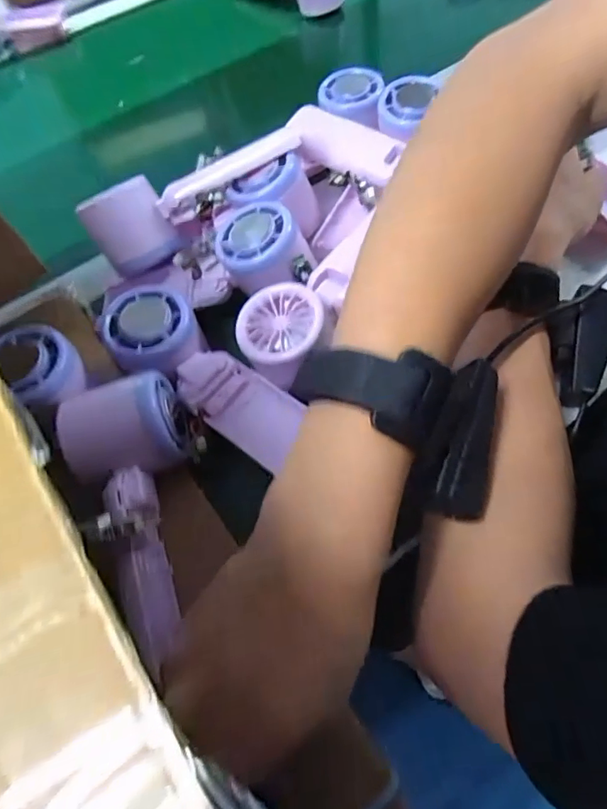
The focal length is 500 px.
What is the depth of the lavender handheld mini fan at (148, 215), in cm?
37.5
